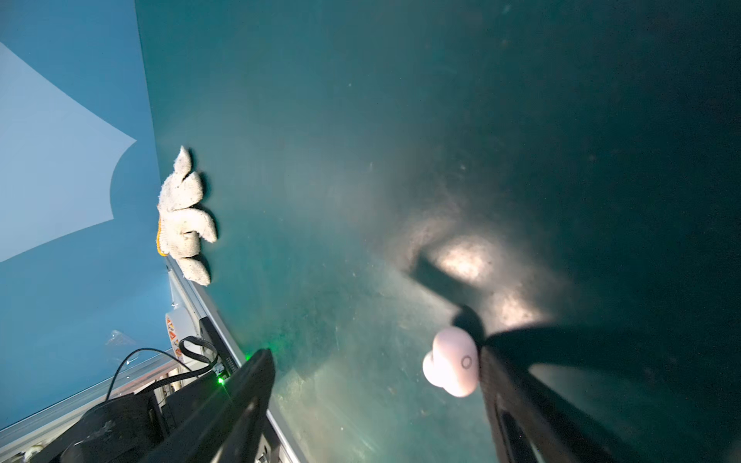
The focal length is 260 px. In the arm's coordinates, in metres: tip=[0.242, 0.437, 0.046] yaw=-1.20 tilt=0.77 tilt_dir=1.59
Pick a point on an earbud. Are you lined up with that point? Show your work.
Earbud: at (451, 360)
Where the gripper would land if lowered vertically: (414, 320)
Offset right in the picture ≈ 0.024 m
Offset up in the picture ≈ 0.003 m
Picture right, in the arm's axes = (cos(yaw), sin(yaw)) = (cos(-1.20), sin(-1.20)) = (0.362, -0.932)
Picture up, in the arm's axes = (-sin(yaw), cos(yaw)) = (0.932, 0.362)
Move = offset right * picture right + offset up * picture up = 0.024 * (0.362, -0.932) + 0.003 * (0.932, 0.362) = (0.011, -0.021) m
New position = tip + move = (0.242, 0.437) + (0.011, -0.021) = (0.253, 0.416) m
Distance to move = sqrt(0.011^2 + (-0.021)^2) = 0.024 m
Lined up (within 0.02 m)? 0.024 >= 0.02, so no
